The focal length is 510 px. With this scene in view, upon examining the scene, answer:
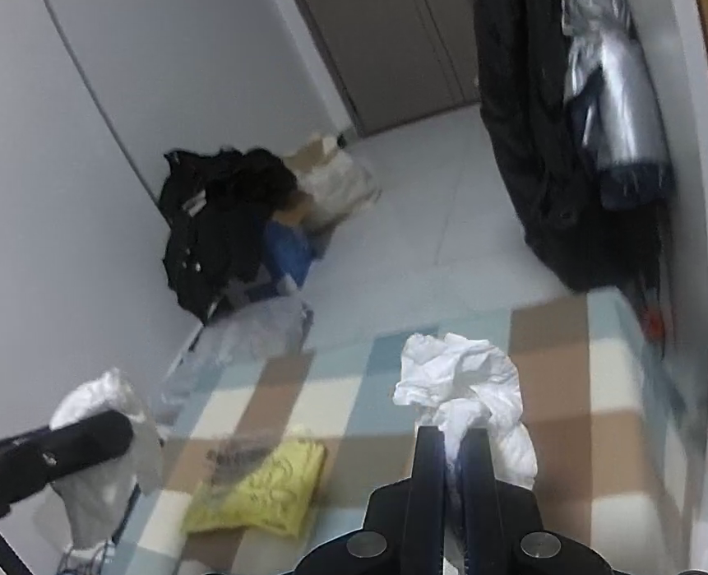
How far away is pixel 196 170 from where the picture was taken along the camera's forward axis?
1480 millimetres

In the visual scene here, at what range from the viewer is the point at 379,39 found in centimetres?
230.6

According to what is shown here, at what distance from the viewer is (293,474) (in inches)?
14.12

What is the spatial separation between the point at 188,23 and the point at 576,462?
6.440 ft

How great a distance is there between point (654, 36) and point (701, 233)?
5.99 inches

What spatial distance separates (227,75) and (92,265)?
1024mm

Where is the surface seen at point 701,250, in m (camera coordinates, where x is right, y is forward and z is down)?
(0.262, 0.320, -0.032)

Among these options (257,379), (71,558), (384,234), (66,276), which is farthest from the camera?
(384,234)

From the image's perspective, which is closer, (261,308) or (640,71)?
(640,71)

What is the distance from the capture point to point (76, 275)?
3.838ft

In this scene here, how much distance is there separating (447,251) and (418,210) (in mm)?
318

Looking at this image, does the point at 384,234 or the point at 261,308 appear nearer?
the point at 261,308

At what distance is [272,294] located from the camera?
1577 mm

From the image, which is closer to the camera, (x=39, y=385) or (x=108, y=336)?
(x=39, y=385)

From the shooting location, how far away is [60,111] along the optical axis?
45.93 inches

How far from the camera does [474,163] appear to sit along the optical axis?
1.757 metres

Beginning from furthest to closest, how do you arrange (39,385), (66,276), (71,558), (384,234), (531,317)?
(384,234)
(66,276)
(39,385)
(71,558)
(531,317)

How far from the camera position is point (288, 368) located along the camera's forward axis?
19.05 inches

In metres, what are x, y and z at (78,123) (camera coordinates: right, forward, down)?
(-0.790, 1.221, -0.452)

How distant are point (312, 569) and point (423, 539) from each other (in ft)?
0.070

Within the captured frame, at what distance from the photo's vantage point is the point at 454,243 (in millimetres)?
1368

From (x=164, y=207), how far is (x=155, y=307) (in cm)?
30.1

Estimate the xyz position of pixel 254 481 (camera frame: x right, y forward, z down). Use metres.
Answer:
(-0.080, 0.361, 0.144)
